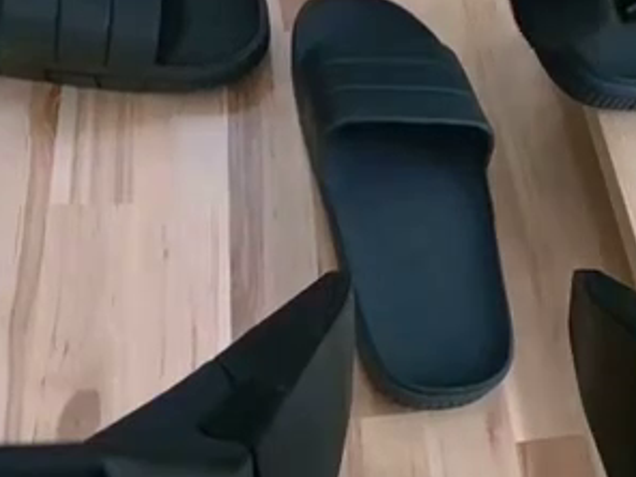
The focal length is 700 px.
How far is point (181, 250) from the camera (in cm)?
35.0
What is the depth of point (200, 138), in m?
0.381
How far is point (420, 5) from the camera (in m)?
0.458
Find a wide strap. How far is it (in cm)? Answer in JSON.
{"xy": [400, 89], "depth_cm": 35.0}
